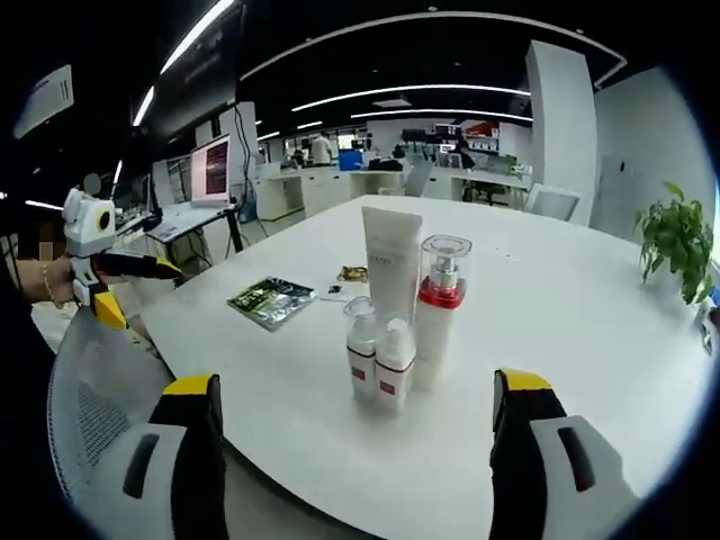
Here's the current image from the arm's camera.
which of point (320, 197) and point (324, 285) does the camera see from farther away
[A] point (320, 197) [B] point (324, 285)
A
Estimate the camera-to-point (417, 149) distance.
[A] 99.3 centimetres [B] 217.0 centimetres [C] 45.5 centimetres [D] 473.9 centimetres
D
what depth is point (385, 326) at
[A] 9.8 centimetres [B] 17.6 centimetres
B
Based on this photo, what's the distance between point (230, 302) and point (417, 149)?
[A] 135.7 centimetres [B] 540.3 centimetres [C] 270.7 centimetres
B
